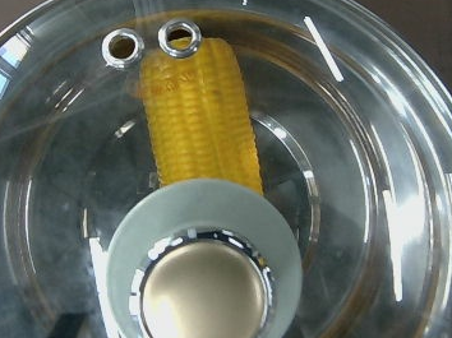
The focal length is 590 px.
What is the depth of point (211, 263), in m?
0.177
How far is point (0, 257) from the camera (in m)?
0.263
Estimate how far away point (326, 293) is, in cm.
32.0
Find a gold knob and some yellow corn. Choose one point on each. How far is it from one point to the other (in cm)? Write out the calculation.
Gold knob: pixel (203, 305), depth: about 17.6 cm
Yellow corn: pixel (193, 116), depth: about 27.5 cm
Difference in the image plane: about 5.4 cm
Depth difference = 27.5 - 17.6 = 9.9 cm
Straight-line distance = sqrt(difference in the image plane^2 + depth difference^2) = sqrt(5.4^2 + 9.9^2) = 11.3 cm
